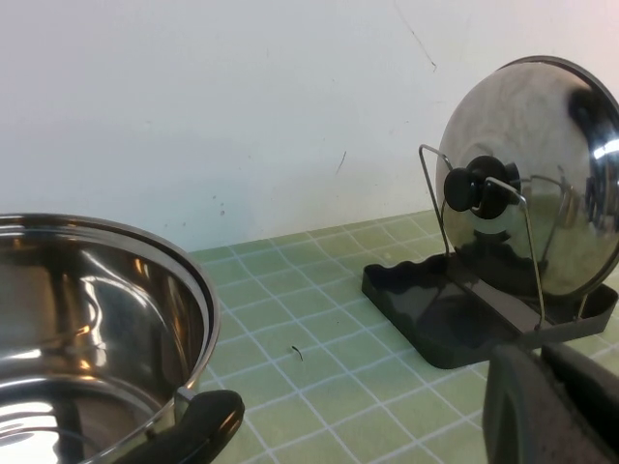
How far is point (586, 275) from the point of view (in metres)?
0.471

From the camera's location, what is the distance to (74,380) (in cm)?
43.6

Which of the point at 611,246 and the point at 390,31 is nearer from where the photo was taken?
the point at 611,246

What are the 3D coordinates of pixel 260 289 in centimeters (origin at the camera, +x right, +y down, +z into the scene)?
(-4.7, 5.2, 61.2)

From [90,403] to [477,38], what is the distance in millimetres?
557

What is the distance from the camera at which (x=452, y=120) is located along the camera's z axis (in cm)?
56.9

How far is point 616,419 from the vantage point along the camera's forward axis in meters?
0.086

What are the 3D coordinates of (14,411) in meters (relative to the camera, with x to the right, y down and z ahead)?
(-0.204, 0.121, 0.414)

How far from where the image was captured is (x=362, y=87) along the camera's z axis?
637mm

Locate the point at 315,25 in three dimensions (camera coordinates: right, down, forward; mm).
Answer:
(10, -211, 578)

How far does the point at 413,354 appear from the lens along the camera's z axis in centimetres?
52.9

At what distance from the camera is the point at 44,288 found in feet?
1.366

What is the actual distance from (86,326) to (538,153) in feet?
1.228

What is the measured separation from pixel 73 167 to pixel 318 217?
0.926ft

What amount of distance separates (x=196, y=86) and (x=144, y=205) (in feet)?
0.423

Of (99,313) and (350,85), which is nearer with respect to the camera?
(99,313)

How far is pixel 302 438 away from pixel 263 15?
37.8cm

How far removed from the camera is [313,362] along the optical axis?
0.508 m

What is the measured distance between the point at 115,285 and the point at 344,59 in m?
0.345

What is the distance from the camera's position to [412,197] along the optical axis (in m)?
0.755
